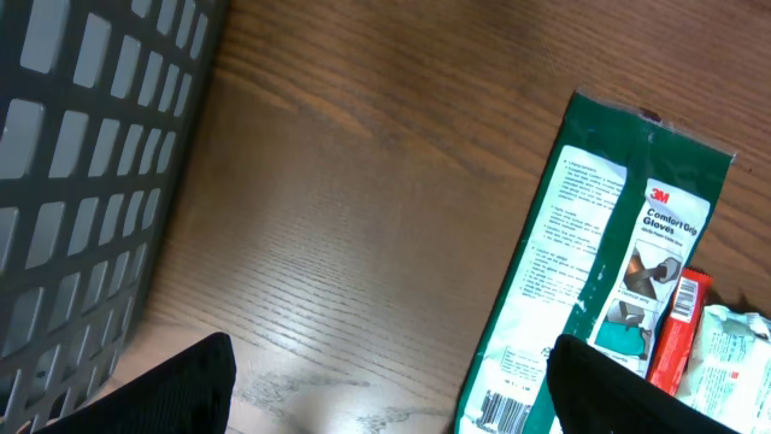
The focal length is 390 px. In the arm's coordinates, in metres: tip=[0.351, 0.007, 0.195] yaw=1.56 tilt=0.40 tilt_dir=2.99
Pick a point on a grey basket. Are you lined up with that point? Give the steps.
Grey basket: pixel (83, 157)
Spot straight below the gripper: (370, 244)
Gap right in the image: about -0.121 m
Gap up in the image: about 0.053 m
Image right, in the arm's axes = (cos(yaw), sin(yaw)) = (cos(1.56), sin(1.56)) = (0.011, 1.000)
Image up, in the arm's axes = (-sin(yaw), cos(yaw)) = (-1.000, 0.011)
Move = gap right * image right + gap up * image up = -0.121 * (0.011, 1.000) + 0.053 * (-1.000, 0.011) = (-0.054, -0.120) m
Goal = tip + move = (0.351, 0.007) + (-0.054, -0.120) = (0.297, -0.113) m
Distance to move = sqrt((-0.054)^2 + (-0.120)^2) = 0.132 m
Lined up (within 0.02 m)? 0.132 >= 0.02, so no
